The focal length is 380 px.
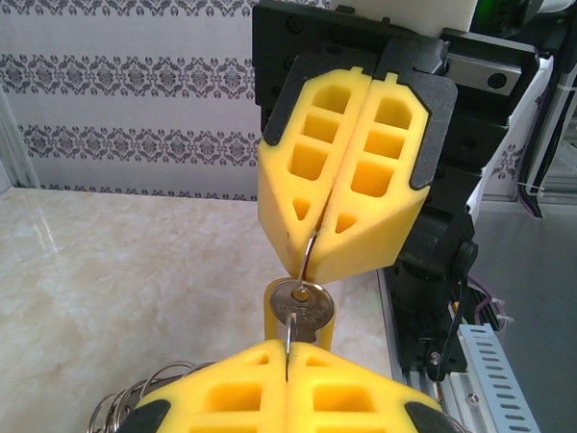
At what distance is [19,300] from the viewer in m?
0.48

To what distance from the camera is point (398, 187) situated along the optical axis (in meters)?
0.11

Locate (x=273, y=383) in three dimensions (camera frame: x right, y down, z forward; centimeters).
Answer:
(-0.3, 3.1, 7.0)

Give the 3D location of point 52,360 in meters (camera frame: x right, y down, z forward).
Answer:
(-0.261, 0.159, 0.408)

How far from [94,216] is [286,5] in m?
0.63

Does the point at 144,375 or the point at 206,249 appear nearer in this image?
the point at 144,375

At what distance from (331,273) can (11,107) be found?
0.89 meters

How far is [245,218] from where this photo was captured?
0.66 m

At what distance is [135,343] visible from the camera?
42.9 cm

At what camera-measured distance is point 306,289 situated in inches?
4.16

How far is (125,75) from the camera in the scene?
690 mm

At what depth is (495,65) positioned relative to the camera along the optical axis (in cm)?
13.4

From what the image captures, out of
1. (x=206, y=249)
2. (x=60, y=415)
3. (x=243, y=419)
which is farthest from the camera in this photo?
(x=206, y=249)

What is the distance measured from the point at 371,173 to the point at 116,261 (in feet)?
1.74

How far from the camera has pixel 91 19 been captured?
2.120ft

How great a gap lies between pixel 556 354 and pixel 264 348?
0.47m

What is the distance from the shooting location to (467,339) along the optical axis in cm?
43.6

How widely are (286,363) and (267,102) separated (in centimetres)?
11.8

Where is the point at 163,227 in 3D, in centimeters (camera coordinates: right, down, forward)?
(-21.1, 1.9, 63.4)

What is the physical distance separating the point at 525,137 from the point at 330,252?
0.70 meters

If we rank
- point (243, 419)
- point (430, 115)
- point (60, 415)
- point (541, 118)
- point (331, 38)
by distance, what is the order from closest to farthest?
point (243, 419), point (430, 115), point (331, 38), point (60, 415), point (541, 118)

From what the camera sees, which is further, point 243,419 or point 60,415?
point 60,415

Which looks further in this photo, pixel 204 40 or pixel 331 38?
pixel 204 40
